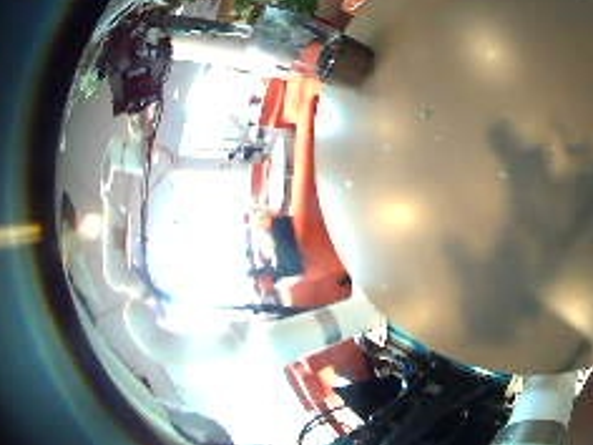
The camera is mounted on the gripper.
| the surface at (363, 64) distance from viewpoint | 11 inches |
| distance camera to the surface at (295, 292) | 60 inches |
| measured depth of the surface at (536, 91) | 2 inches |
| the surface at (322, 270) camera range | 49 inches |
| the surface at (385, 111) / the surface at (363, 64) distance | 5 inches |
| straight-line distance the surface at (295, 292) to the surface at (410, 343) | 48 inches |
| camera range to the surface at (410, 343) | 14 inches |
